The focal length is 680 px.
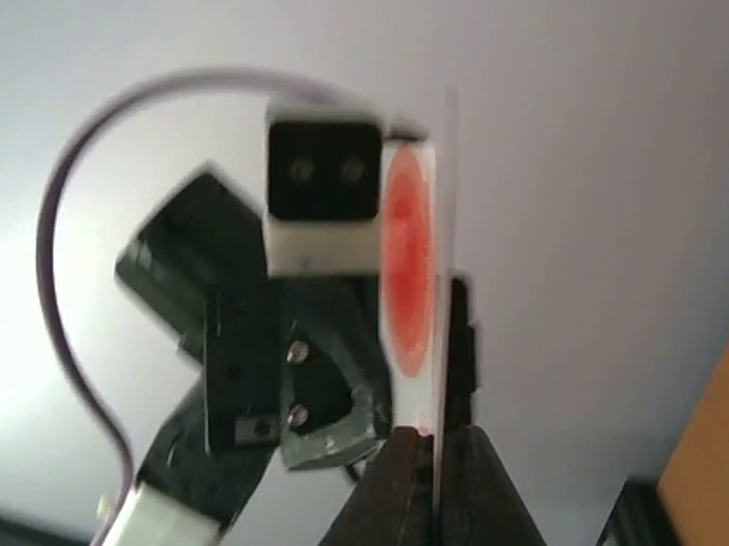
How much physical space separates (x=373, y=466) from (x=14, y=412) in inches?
31.80

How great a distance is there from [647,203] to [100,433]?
0.627m

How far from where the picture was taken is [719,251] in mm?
627

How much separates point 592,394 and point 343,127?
550 millimetres

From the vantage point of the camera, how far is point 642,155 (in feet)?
2.004

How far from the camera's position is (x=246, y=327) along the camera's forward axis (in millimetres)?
252

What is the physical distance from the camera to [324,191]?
0.249m

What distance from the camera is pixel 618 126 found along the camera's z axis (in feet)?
1.989

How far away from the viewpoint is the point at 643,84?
59.0 cm

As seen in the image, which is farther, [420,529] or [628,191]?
[628,191]

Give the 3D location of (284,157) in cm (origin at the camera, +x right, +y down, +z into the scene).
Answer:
(-2.8, -4.2, 24.2)

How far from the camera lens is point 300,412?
0.229m

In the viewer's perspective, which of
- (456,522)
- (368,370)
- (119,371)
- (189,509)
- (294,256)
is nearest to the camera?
(456,522)

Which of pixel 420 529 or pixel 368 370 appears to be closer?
pixel 420 529

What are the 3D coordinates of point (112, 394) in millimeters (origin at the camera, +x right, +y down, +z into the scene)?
(-264, 126, 751)

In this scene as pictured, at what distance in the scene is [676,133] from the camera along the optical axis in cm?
59.9

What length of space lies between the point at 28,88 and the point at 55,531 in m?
0.499

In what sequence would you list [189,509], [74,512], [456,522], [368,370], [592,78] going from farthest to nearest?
[74,512] > [592,78] > [189,509] > [368,370] > [456,522]

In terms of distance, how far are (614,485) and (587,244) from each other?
27.7 centimetres

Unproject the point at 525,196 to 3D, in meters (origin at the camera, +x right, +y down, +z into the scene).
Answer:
(0.157, -0.075, 0.642)

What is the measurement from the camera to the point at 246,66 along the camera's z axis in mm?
628

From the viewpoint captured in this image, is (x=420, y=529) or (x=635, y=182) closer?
(x=420, y=529)

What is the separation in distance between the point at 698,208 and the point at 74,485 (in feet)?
2.405
